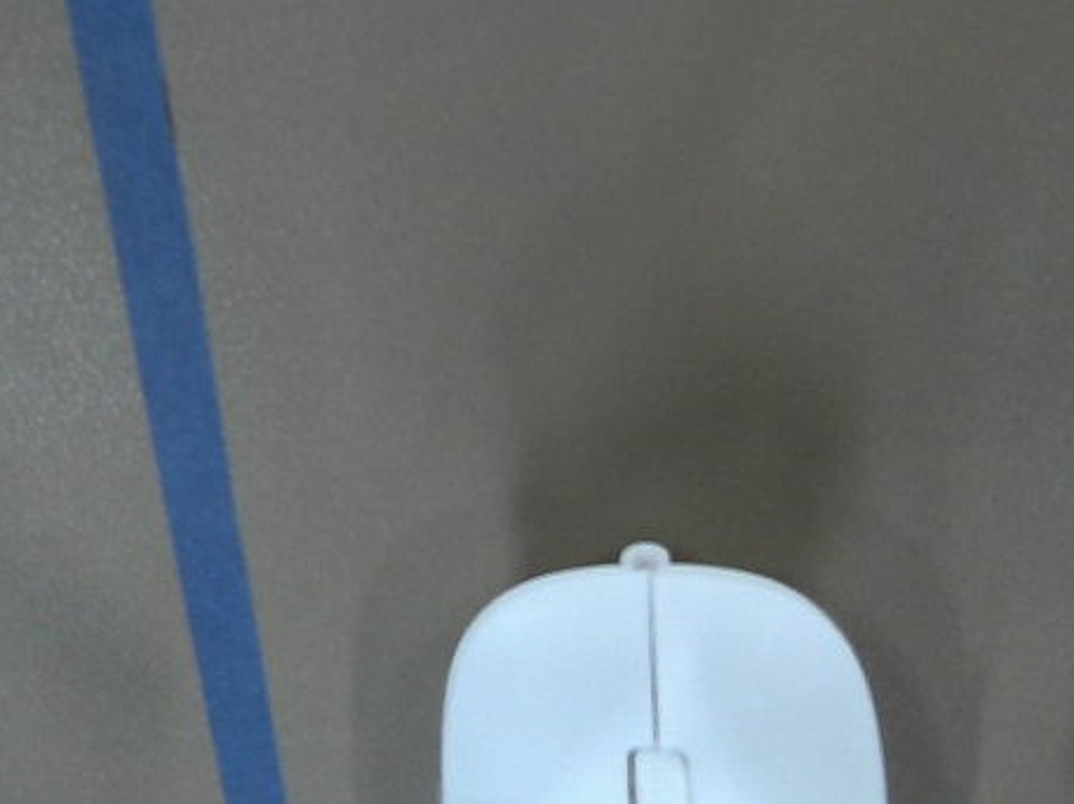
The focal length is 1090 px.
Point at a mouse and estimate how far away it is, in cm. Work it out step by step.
Pixel: (663, 737)
Opposite edges: (442, 729), (877, 729)
Apparent size = 877 - 442 = 435 px
Real size ≈ 5.6 cm
Distance from the camera = focal length · real size / apparent size = 1090 · 5.6 / 435 = 14.0 cm
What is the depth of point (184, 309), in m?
0.144
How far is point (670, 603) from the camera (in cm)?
13.6
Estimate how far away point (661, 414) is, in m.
0.145
